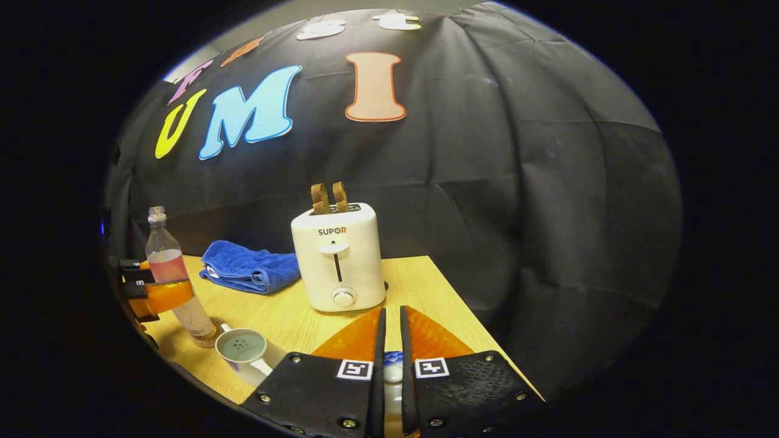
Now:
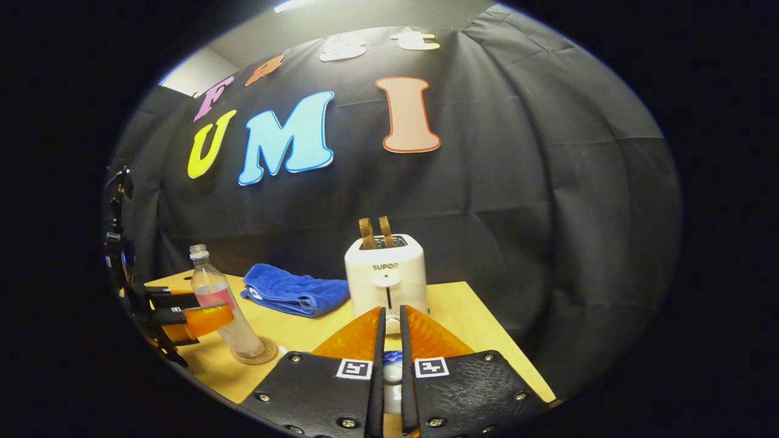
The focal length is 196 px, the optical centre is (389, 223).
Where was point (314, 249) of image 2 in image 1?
[270, 223]
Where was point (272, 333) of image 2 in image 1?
[226, 312]
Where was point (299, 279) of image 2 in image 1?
[255, 254]
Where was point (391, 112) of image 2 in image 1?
[356, 83]
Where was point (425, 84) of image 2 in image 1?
[397, 59]
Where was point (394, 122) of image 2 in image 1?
[359, 92]
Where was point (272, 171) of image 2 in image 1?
[232, 143]
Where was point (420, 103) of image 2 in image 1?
[389, 75]
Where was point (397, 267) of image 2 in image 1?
[345, 232]
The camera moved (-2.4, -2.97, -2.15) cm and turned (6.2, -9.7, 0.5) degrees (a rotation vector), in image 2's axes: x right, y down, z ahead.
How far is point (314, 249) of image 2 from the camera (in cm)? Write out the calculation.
In image 1: (270, 223)
Lens distortion: too large to triangulate
Depth by eye ≈ 50.6 cm
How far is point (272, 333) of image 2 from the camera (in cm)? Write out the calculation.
In image 1: (226, 312)
Lens distortion: too large to triangulate
Depth by eye ≈ 25.5 cm
